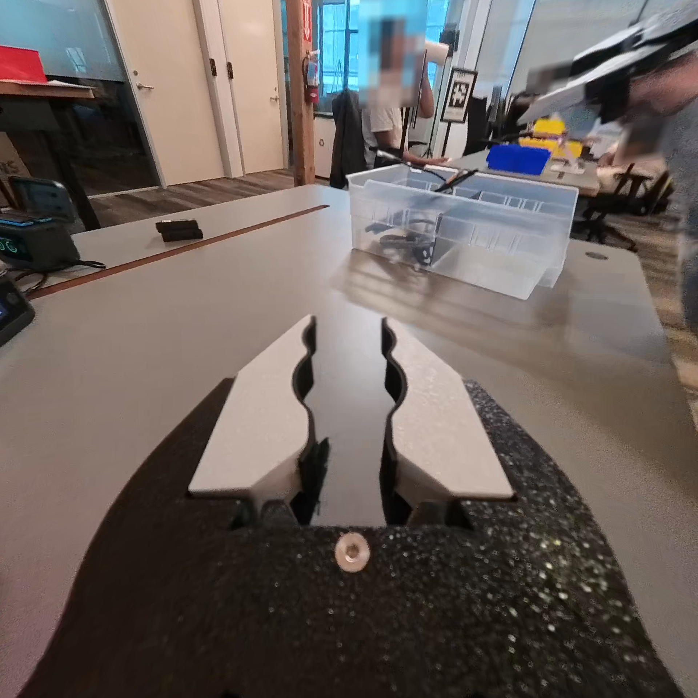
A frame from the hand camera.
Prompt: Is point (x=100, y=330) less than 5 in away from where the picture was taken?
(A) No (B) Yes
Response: (A) No

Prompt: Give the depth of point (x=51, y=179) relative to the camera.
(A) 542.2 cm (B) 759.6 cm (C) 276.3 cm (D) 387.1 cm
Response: (C) 276.3 cm

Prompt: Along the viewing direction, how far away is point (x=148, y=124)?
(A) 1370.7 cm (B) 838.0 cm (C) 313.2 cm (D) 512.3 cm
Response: (C) 313.2 cm

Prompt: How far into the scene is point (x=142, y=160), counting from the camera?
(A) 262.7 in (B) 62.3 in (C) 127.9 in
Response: (C) 127.9 in

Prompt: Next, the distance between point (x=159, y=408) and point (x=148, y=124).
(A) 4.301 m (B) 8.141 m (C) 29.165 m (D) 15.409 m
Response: (A) 4.301 m

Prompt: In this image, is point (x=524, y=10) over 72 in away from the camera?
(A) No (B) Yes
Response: (B) Yes

